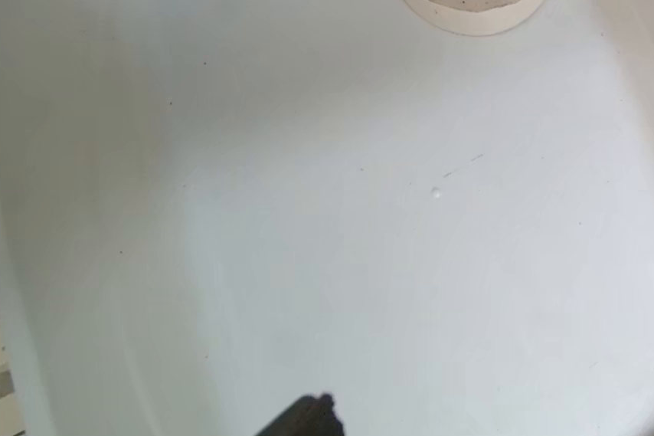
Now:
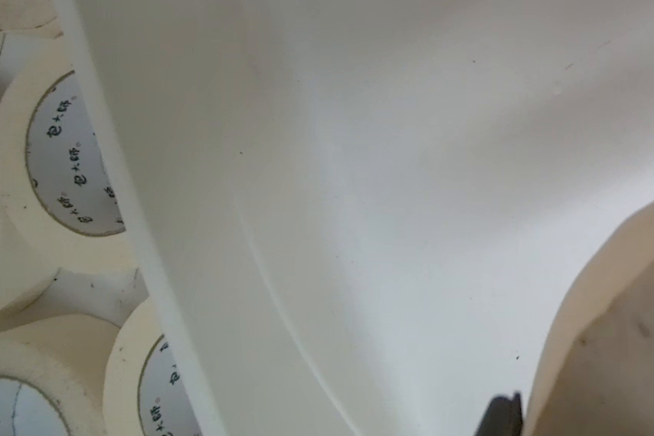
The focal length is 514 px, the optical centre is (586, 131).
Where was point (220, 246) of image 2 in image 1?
[91, 340]
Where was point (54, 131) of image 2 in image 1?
out of view
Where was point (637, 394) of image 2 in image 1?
moved
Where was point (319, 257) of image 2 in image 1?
[187, 357]
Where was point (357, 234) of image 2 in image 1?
[229, 333]
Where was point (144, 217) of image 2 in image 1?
[22, 308]
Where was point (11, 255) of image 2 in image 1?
out of view
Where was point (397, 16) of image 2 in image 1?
[291, 129]
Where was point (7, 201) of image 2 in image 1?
out of view
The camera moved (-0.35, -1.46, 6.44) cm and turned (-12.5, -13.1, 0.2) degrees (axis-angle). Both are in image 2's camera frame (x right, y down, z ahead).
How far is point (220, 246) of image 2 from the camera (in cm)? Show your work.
Match in image 1: (91, 340)
Lens distortion: small, but non-square pixels can throw off triangulation
Estimated depth ≈ 22.0 cm
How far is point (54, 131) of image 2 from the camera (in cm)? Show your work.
Match in image 1: out of view, so can't triangulate
Estimated depth ≈ 27.1 cm
